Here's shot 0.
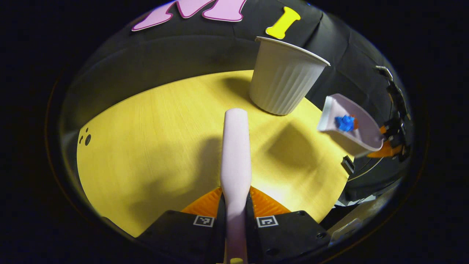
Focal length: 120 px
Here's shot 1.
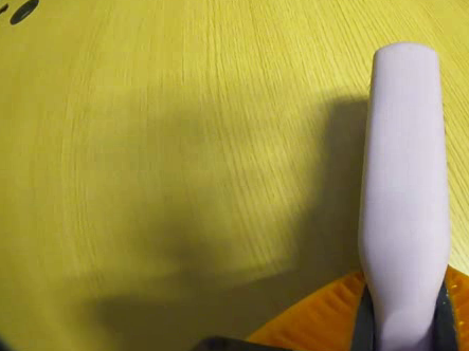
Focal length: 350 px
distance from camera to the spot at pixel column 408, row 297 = 3.9 inches
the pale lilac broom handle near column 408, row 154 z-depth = 4.4 inches
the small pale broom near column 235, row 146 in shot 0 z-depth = 5.0 inches
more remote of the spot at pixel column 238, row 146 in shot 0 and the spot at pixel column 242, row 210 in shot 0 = The spot at pixel column 238, row 146 in shot 0
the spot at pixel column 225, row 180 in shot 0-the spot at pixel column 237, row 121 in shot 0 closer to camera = The spot at pixel column 225, row 180 in shot 0
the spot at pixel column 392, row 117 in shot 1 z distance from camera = 4.7 inches
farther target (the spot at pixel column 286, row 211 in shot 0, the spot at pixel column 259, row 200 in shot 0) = The spot at pixel column 259, row 200 in shot 0
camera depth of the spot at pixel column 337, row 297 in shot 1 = 4.8 inches
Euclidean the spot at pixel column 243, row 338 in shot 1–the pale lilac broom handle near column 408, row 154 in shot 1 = 5.8 inches
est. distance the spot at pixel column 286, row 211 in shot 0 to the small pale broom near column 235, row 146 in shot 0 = 3.7 inches
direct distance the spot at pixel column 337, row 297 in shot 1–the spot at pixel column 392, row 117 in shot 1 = 3.3 inches
